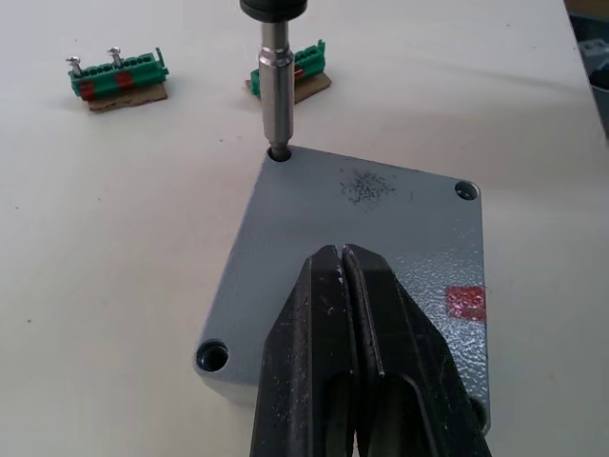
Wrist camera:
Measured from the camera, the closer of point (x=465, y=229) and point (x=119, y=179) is point (x=465, y=229).
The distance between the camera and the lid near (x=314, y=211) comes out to 4 inches.
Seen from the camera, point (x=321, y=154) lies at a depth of 5 inches.
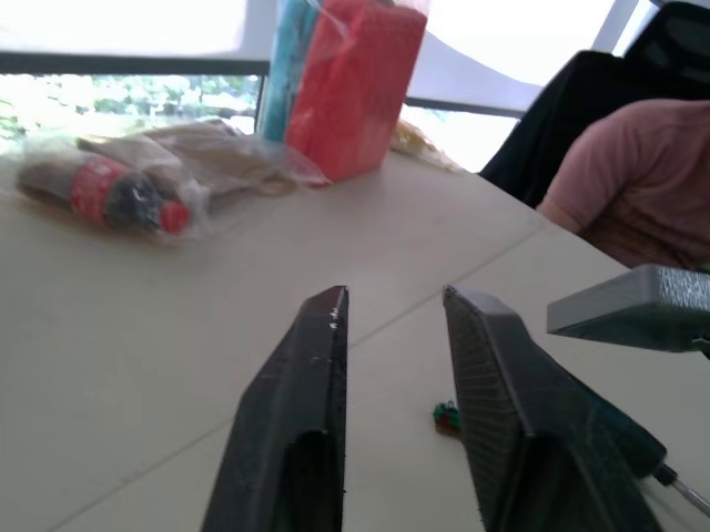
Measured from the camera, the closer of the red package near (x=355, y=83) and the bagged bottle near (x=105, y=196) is the bagged bottle.
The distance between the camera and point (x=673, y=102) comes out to 32 inches.
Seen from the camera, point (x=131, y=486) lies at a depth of 10 inches.
